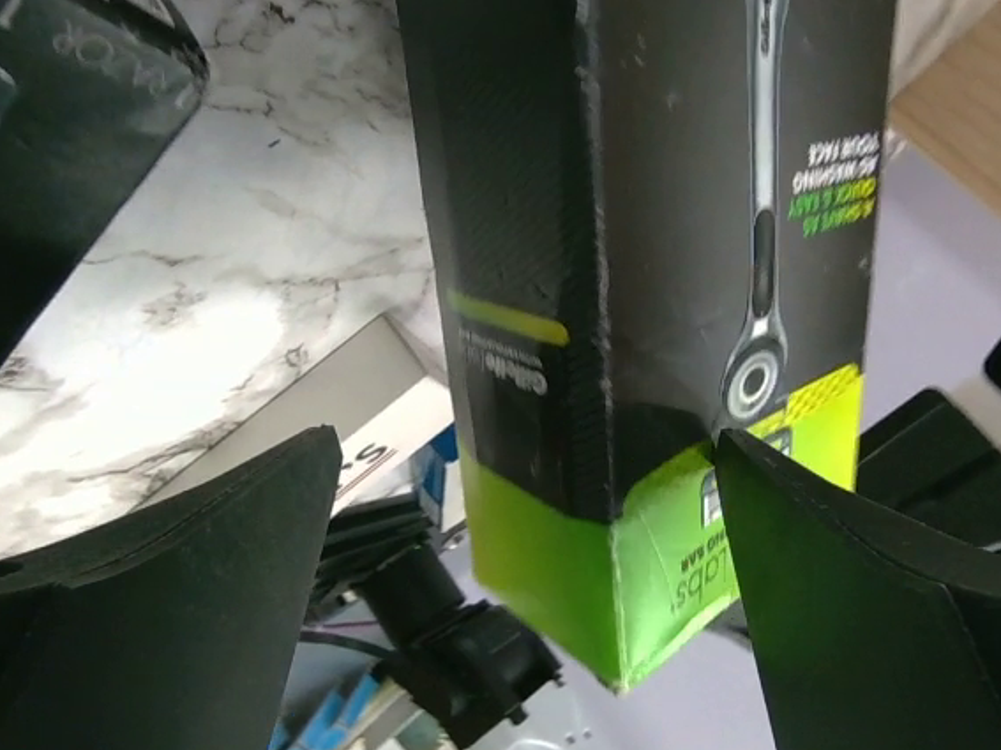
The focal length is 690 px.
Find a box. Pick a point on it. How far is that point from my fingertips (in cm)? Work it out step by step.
Where the fingertips would meet: pixel (524, 445), depth ≈ 14.9 cm
Box: pixel (648, 106), depth ≈ 11.2 cm
Forward = object depth - fingertip depth = 11.2 - 14.9 = -3.7 cm
Right of the fingertips ≈ 2.2 cm
Down from the fingertips ≈ -5.9 cm
Straight-line distance = √(forward² + right² + down²) = √((-3.7)² + 2.2² + (-5.9)²) = 7.3 cm
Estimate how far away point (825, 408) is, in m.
0.17
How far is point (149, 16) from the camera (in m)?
0.08
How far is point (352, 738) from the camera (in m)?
0.82
